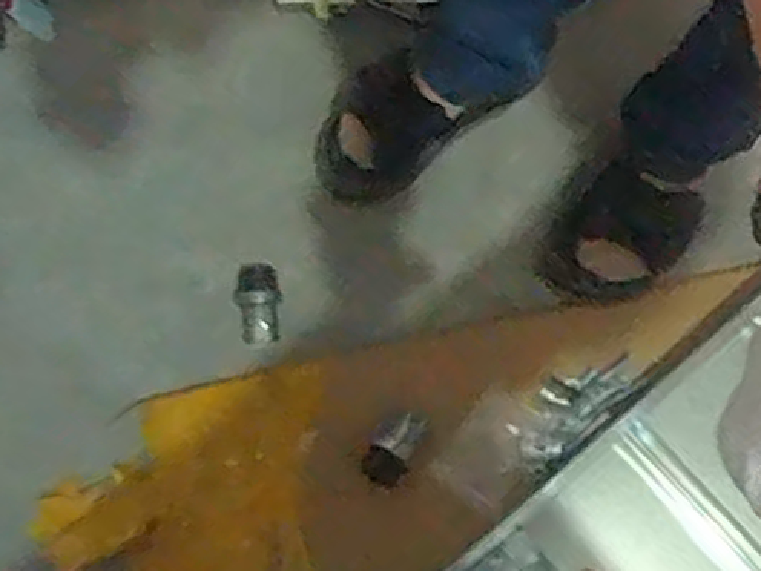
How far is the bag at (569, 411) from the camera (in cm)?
80.5
